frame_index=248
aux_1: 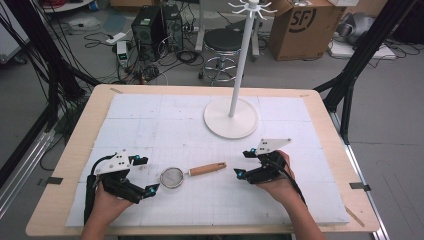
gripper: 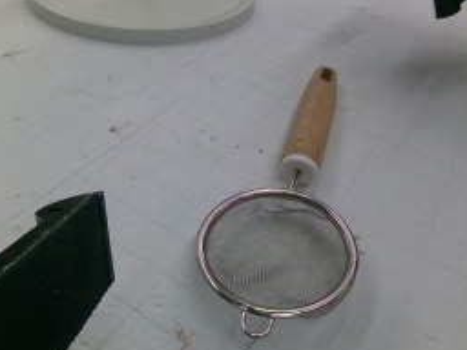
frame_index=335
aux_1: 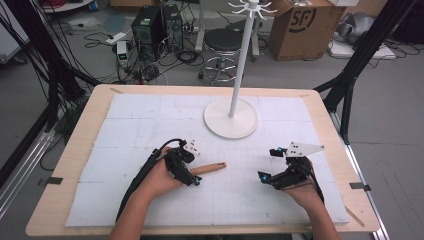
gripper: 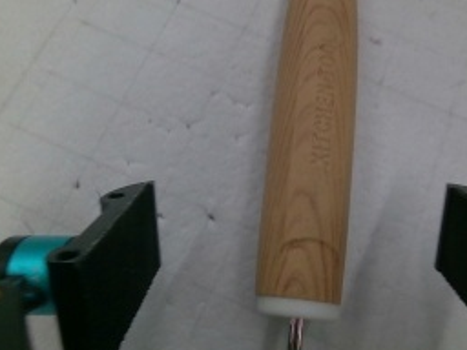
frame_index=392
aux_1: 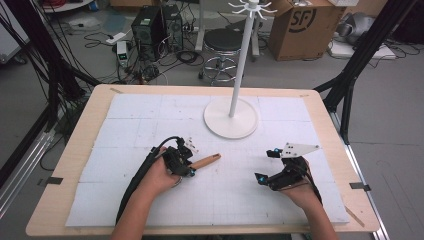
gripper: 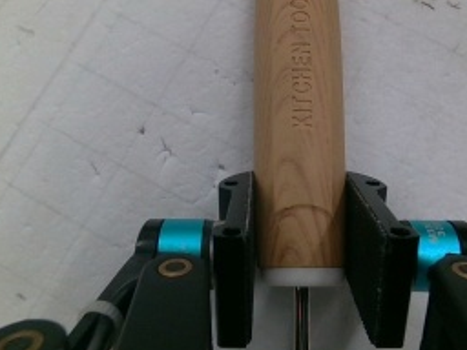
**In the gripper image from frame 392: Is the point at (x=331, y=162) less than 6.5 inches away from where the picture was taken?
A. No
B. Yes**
B

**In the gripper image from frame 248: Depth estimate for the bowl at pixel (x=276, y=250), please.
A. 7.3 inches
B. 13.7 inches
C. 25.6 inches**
A

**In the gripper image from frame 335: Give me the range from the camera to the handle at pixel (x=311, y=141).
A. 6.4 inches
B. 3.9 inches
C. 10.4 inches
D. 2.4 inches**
B

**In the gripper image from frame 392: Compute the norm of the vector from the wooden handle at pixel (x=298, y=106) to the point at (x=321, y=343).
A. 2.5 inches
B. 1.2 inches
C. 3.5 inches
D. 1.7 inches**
A

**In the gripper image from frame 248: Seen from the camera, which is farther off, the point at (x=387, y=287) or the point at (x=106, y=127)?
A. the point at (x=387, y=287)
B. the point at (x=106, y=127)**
B

